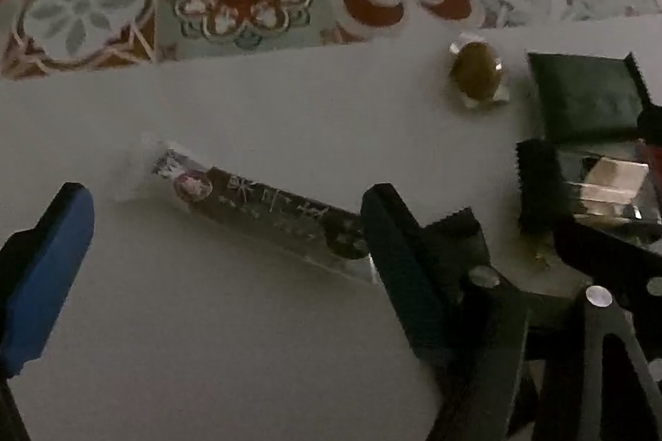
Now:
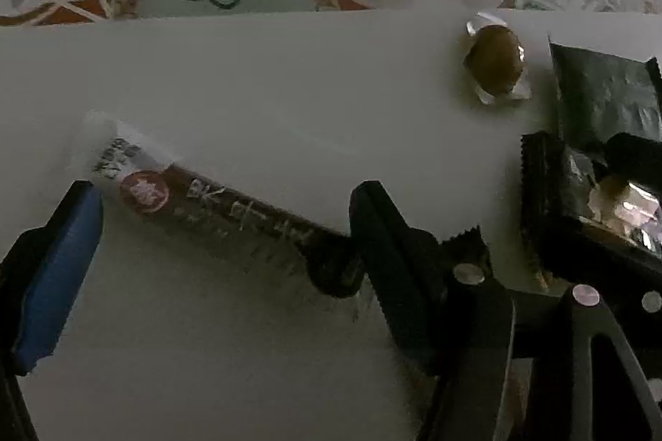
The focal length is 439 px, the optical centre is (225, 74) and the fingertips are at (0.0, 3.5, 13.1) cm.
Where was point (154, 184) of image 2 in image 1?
[200, 180]
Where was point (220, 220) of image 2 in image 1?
[254, 204]
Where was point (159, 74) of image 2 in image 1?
[198, 102]
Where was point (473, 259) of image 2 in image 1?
[483, 255]
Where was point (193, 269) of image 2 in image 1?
[231, 246]
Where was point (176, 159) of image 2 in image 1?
[216, 165]
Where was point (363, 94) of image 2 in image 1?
[365, 108]
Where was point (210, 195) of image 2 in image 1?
[245, 186]
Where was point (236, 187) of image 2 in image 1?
[264, 183]
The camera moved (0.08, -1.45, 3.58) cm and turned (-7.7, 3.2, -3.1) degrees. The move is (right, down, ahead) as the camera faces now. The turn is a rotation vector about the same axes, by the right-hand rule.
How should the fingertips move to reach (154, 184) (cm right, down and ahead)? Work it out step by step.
Same point in image 1: (200, 180)
Lens distortion: small
With the camera's turn undone = (200, 180) rotated by (7.7, -3.2, 3.1) degrees = (172, 117)
Parallax in y = 117 - 184 = -67 px
Pixels from centre = 117 - 74 = 43 px
Depth = (focal length * move down - pixels from centre * move ahead) / parallax = (439 * (-1.45) - 43 * 3.58) / (-67) = (-636.55 - 153.94) / (-67) = -790.49 / (-67) = 11.8 cm
Right of the camera: about -2.0 cm
Down from the camera: about 3.1 cm
Offset = (right, down, depth) - fingertips = (-2.0, 3.1, 11.8) - (0.0, 3.5, 13.1) = (-2.0, -0.4, -1.3) cm
Would the fingertips close on that exact spot? yes
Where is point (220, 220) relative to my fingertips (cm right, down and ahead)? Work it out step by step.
Same point in image 1: (254, 204)
Lens distortion: small
With the camera's turn undone = (254, 204) rotated by (7.7, -3.2, 3.1) degrees = (224, 142)
Parallax in y = 142 - 220 = -78 px
Pixels from centre = 142 - 74 = 68 px
Depth = (focal length * move down - pixels from centre * move ahead) / parallax = (439 * (-1.45) - 68 * 3.58) / (-78) = (-636.55 - 243.44) / (-78) = -879.99 / (-78) = 11.3 cm
Right of the camera = (x - centre x) * depth / focal length = (220 - 225) * 11.3 / 439 = -0.1 cm
Down from the camera = (y - centre y) * depth / focal length = (220 - 74) * 11.3 / 439 = 3.8 cm
Offset = (right, down, depth) - fingertips = (-0.1, 3.8, 11.3) - (0.0, 3.5, 13.1) = (-0.1, 0.3, -1.8) cm
Would the fingertips close on that exact spot? yes
